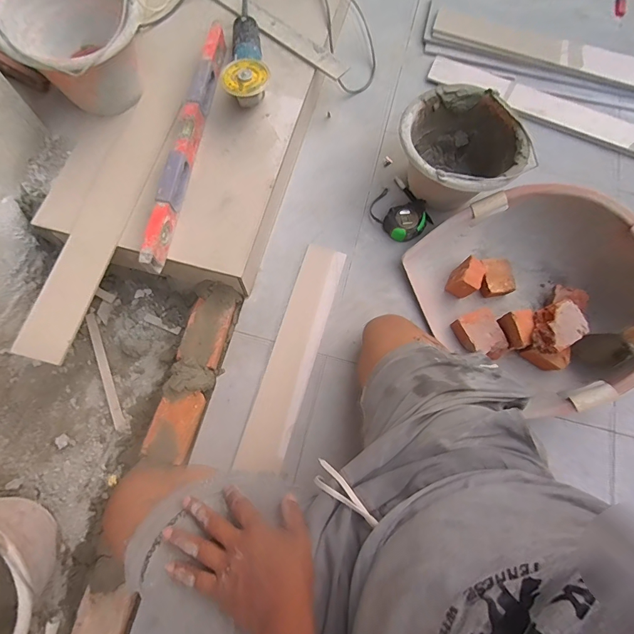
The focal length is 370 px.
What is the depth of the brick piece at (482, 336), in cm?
76.1
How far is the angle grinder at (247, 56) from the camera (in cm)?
80.1
